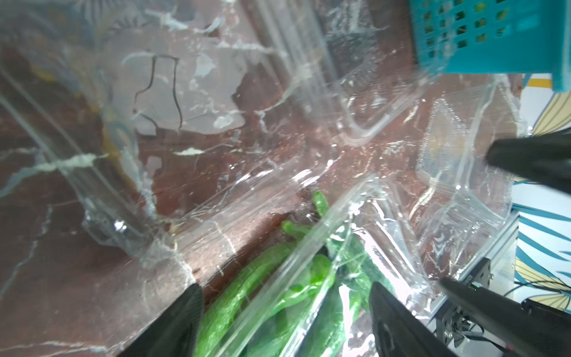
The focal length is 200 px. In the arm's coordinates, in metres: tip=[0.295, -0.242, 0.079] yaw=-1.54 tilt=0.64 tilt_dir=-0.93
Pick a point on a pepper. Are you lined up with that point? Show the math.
Pepper: pixel (217, 320)
Spot straight below the gripper: (242, 242)
Offset right in the picture: about -0.021 m
Offset up in the picture: about -0.047 m
Picture right, in the arm's axes = (cos(yaw), sin(yaw)) = (cos(-1.54), sin(-1.54)) = (0.031, -1.000)
Picture up, in the arm's axes = (-sin(yaw), cos(yaw)) = (1.000, 0.031)
Move = offset right * picture right + offset up * picture up = -0.021 * (0.031, -1.000) + (-0.047) * (1.000, 0.031) = (-0.048, 0.020) m
Target = tip + move = (0.295, -0.242) + (-0.048, 0.020) = (0.247, -0.222) m
Length of the move = sqrt((-0.048)^2 + 0.020^2) = 0.052 m
Lined up (within 0.02 m)? 0.052 >= 0.02, so no
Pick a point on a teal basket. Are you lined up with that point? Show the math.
Teal basket: pixel (502, 36)
Spot straight below the gripper: (242, 242)
Offset right in the picture: about 0.189 m
Offset up in the picture: about 0.145 m
Picture right, in the arm's axes = (cos(yaw), sin(yaw)) = (cos(-1.54), sin(-1.54)) = (0.031, -1.000)
Picture up, in the arm's axes = (-sin(yaw), cos(yaw)) = (1.000, 0.031)
Move = offset right * picture right + offset up * picture up = 0.189 * (0.031, -1.000) + 0.145 * (1.000, 0.031) = (0.151, -0.185) m
Target = tip + move = (0.295, -0.242) + (0.151, -0.185) = (0.446, -0.427) m
Length of the move = sqrt(0.151^2 + (-0.185)^2) = 0.239 m
Lined up (within 0.02 m)? 0.239 >= 0.02, so no
